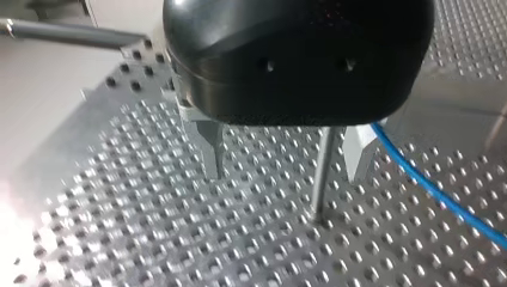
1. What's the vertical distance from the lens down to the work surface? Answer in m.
0.224
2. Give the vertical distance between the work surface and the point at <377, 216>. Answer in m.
0.000
